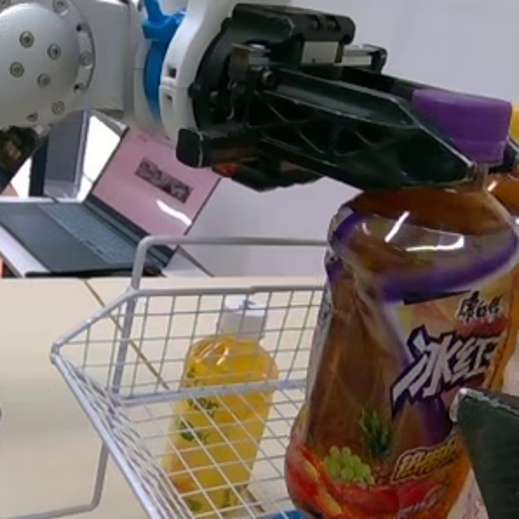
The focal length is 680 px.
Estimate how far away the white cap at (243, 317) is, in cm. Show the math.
True span ≈ 2.8 cm
Opposite edges: (221, 315), (266, 320)
Apparent span = sqrt((266 - 221)^2 + (320 - 315)^2) = 45 px
Depth = focal length * true span / apparent span = 680 * 2.8 / 45 = 42.3 cm
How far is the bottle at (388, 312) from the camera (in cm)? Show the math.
True span ≈ 5.3 cm
Opposite edges: (325, 300), (501, 335)
Apparent span = sqrt((501 - 325)^2 + (335 - 300)^2) = 179 px
Depth = focal length * true span / apparent span = 680 * 5.3 / 179 = 20.1 cm
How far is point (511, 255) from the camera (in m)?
0.194
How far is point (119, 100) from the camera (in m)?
0.285
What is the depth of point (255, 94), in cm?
22.5
